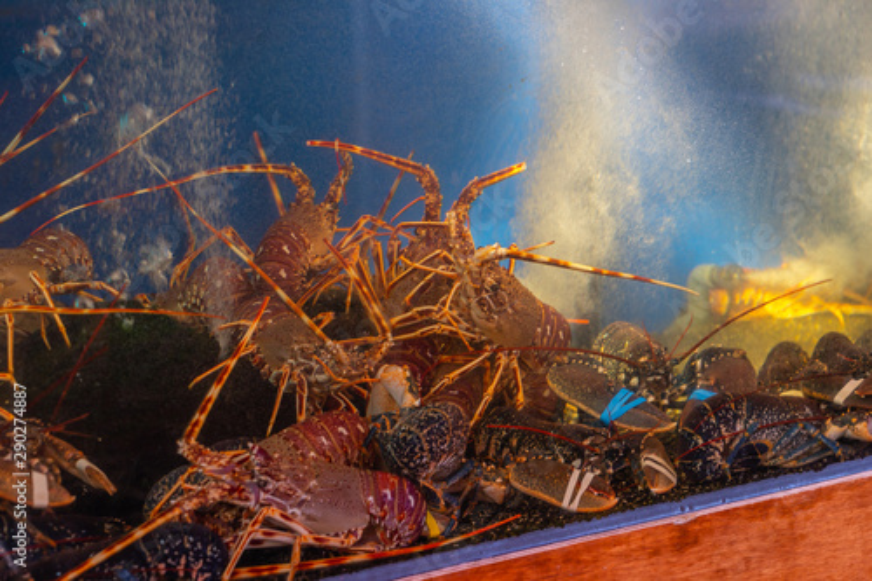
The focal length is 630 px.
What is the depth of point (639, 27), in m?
0.739
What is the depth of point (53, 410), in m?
0.412
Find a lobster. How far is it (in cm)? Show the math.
Position in the image: (471, 274)
Edge pixels: (307, 142), (562, 348)
Span in pixels = sqrt((562 - 307)^2 + (348 - 142)^2) = 328 px
Physical span: about 31.0 cm
Depth = focal length * physical span / span in pixels = 630 * 31.0 / 328 = 59.5 cm
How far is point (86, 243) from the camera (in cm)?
51.3
